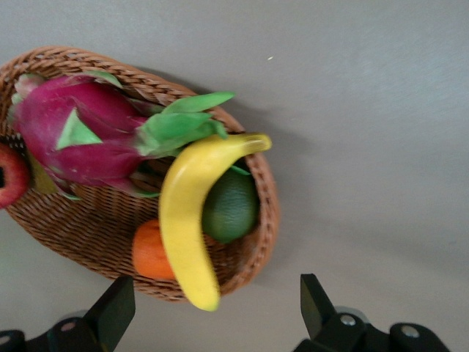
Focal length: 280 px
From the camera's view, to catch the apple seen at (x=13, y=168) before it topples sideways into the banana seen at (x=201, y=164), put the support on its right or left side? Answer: right
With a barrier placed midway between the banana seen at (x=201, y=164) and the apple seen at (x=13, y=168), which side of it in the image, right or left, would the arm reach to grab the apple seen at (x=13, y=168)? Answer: left
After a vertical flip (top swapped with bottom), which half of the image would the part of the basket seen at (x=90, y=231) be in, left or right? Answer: left
